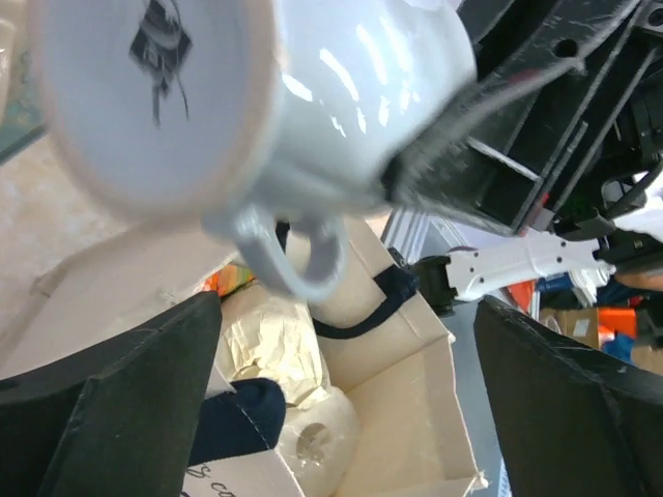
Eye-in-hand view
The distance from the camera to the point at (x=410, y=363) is 438 mm.
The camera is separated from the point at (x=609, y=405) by 72 mm.
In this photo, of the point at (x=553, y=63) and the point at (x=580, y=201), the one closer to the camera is the point at (x=553, y=63).
